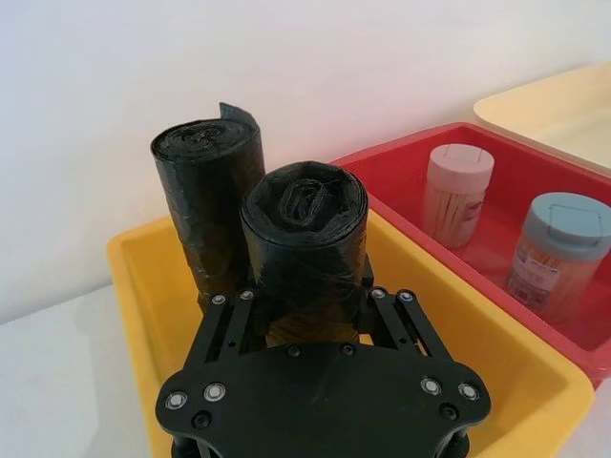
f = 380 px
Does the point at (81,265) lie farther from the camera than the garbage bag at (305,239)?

Yes

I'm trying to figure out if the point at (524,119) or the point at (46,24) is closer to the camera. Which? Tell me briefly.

Going with the point at (46,24).

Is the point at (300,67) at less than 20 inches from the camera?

Yes

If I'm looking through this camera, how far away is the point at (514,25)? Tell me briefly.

That's 16.8 inches.

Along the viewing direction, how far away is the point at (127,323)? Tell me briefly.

Depth: 8.1 inches.

